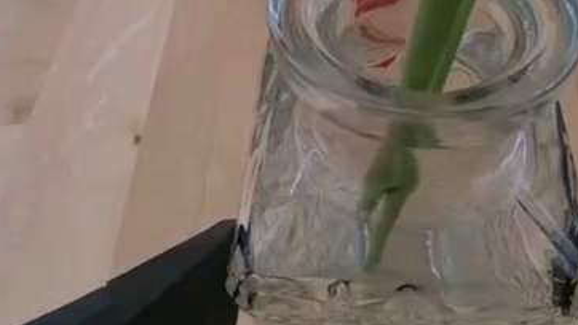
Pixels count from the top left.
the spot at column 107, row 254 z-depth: 19.9 cm
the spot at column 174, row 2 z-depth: 26.7 cm
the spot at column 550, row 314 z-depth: 8.7 cm
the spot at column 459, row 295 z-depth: 8.8 cm
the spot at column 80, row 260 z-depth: 19.9 cm
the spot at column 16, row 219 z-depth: 20.9 cm
